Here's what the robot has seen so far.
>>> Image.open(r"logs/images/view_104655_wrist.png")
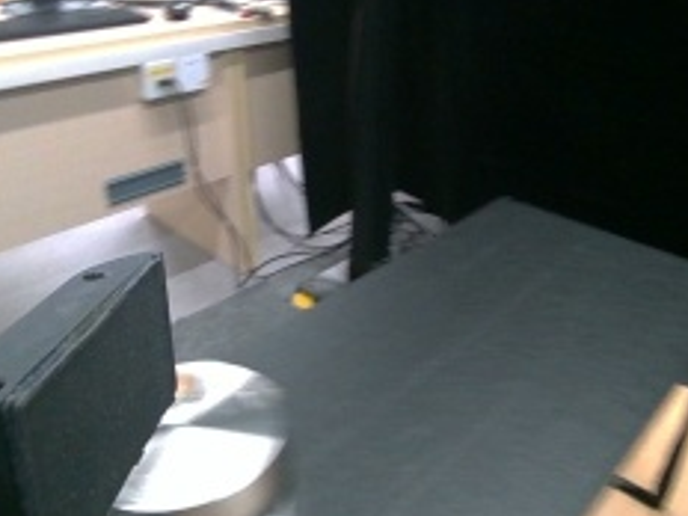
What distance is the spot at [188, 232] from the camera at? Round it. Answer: Roughly 2.3 m.
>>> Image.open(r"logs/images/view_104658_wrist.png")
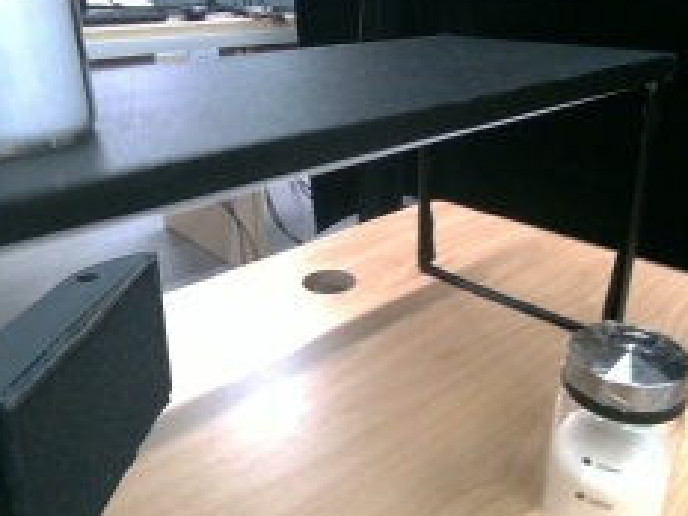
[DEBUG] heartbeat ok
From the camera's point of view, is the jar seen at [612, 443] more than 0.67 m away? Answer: No
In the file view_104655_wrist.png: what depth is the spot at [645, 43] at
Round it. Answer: Looks like 1.2 m.
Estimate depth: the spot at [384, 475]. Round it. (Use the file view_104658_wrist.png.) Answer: Looks like 0.4 m.
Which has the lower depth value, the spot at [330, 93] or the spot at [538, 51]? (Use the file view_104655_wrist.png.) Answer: The spot at [538, 51], I think.
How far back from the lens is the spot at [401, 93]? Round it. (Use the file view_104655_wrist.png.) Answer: That's 1.7 m.
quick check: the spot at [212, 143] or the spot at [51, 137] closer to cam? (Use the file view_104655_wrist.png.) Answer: Going with the spot at [51, 137].
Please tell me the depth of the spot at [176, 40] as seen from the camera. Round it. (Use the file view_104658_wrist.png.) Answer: Approximately 1.7 m.
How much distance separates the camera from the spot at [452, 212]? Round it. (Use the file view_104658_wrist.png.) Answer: That's 0.9 m.
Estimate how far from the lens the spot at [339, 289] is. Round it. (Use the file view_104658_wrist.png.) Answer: The spot at [339, 289] sits about 0.7 m away.
